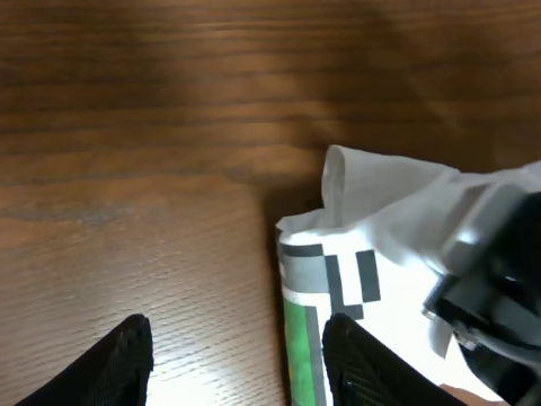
From the tips of the fingers, how far is it to the cloth at (x=353, y=246)? Tell me briefly.
It's 9.7 centimeters.
